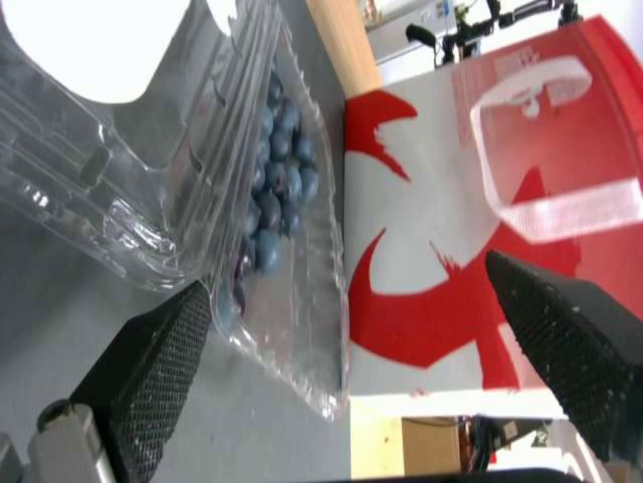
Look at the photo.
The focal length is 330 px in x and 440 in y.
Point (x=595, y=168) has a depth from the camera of 26.3 cm.
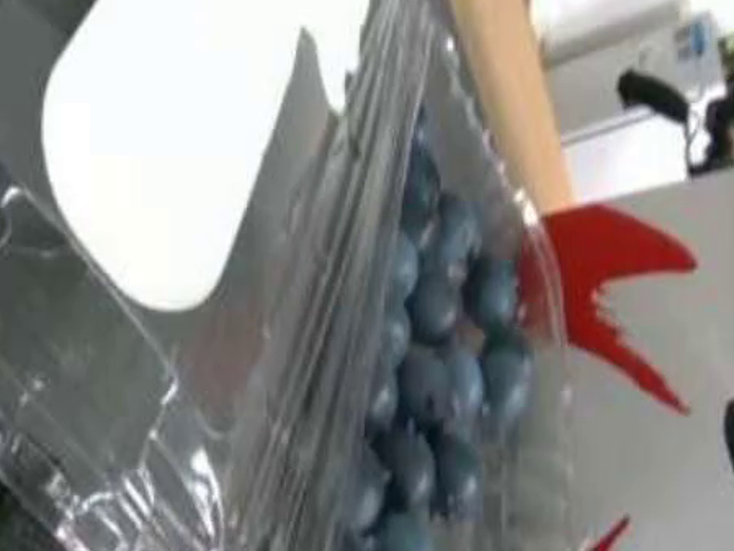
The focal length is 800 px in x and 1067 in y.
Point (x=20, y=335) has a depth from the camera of 11.5 cm.
